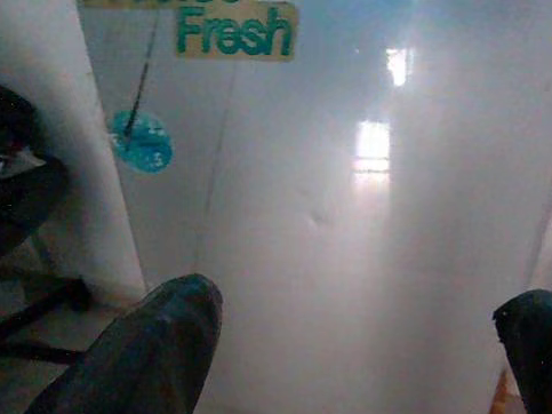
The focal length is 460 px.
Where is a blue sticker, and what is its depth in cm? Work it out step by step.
Location: (145, 149)
Endpoints: (141, 112), (141, 170)
Size in pixels = 170 - 112 = 58 px
True size ~ 6.0 cm
Distance from the camera = focal length * true size / size in pixels = 460 * 6.0 / 58 = 47.6 cm
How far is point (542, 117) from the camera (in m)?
0.36
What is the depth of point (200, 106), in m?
0.43
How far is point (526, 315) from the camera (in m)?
0.09
